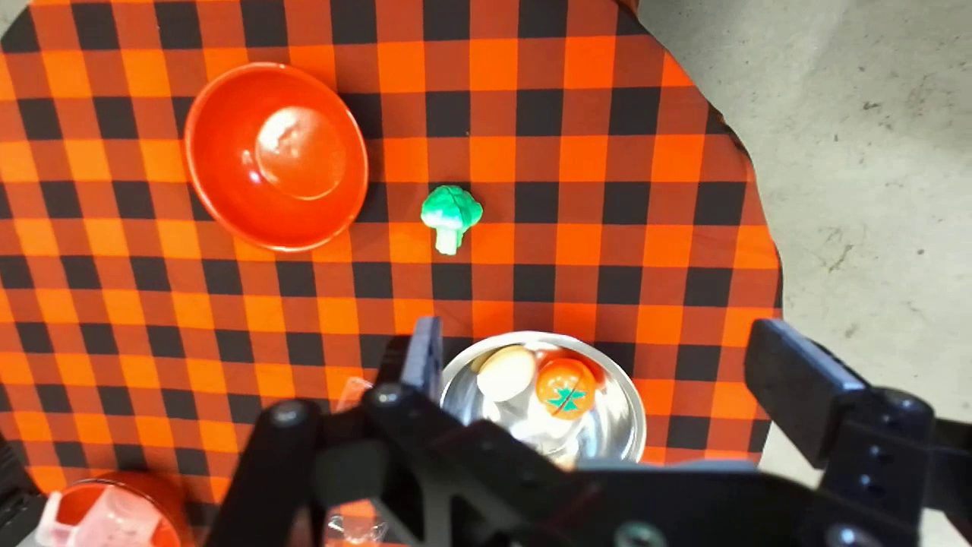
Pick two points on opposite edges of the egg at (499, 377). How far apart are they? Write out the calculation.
Actual size ~ 6.3 cm
Edge pixels: (481, 391), (533, 354)
Size in pixels = sqrt((533 - 481)**2 + (391 - 354)**2) = 64 px
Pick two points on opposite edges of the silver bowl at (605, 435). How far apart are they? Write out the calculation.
Actual size ~ 18.3 cm
Edge pixels: (459, 354), (645, 435)
Size in pixels = sqrt((645 - 459)**2 + (435 - 354)**2) = 203 px
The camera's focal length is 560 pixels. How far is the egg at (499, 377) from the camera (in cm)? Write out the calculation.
Depth = focal length * actual size / size in pixels = 560 * 6.3 / 64 = 55.1 cm
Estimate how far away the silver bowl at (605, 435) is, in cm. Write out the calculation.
Depth = focal length * actual size / size in pixels = 560 * 18.3 / 203 = 50.5 cm
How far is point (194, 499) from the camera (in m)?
0.70
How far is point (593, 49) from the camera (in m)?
0.47
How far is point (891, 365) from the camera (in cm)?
130.5
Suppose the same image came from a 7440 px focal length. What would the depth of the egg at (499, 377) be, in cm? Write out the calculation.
Depth = focal length * actual size / size in pixels = 7440 * 6.3 / 64 = 732.4 cm
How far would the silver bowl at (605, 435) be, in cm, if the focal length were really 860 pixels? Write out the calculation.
Depth = focal length * actual size / size in pixels = 860 * 18.3 / 203 = 77.5 cm
